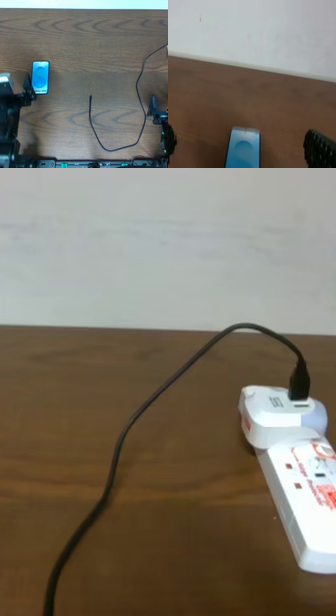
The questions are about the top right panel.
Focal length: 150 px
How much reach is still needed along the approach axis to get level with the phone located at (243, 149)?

About 17.5 cm.

